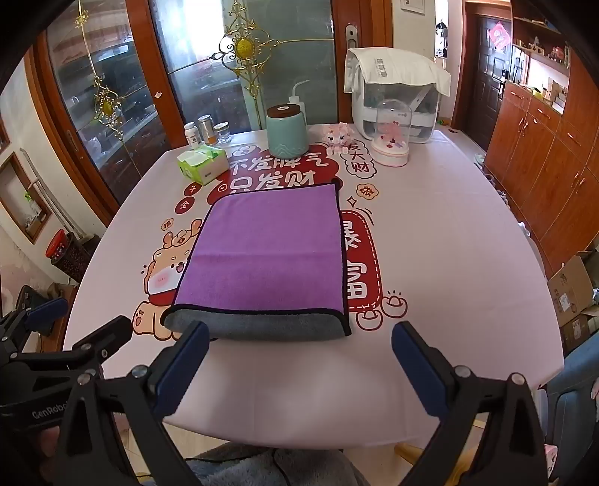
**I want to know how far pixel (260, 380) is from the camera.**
The depth is 27.6 centimeters.

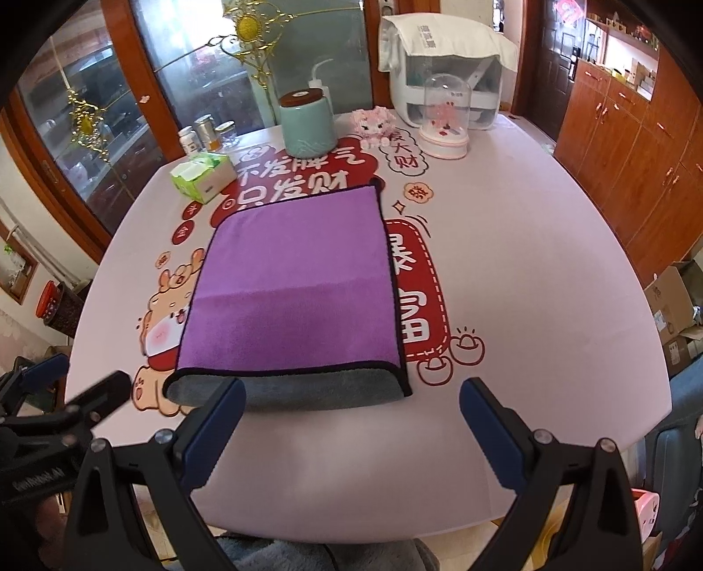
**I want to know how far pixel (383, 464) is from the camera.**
The depth is 23.1 centimeters.

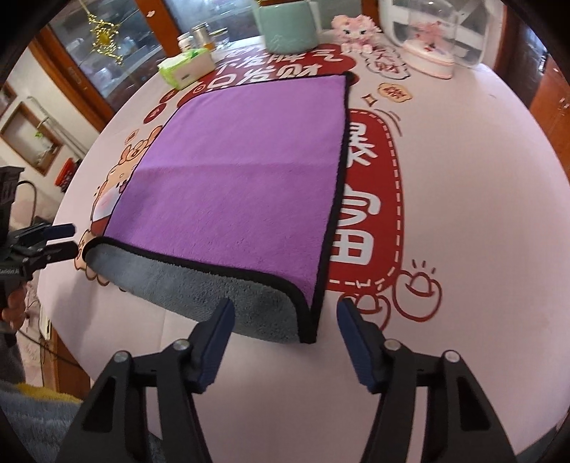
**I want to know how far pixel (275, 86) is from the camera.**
The depth is 25.6 centimeters.

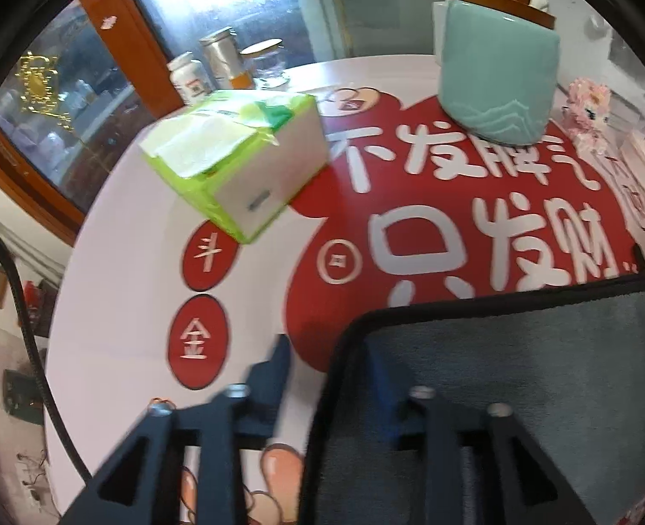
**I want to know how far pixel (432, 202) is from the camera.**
The depth is 16.4 centimeters.

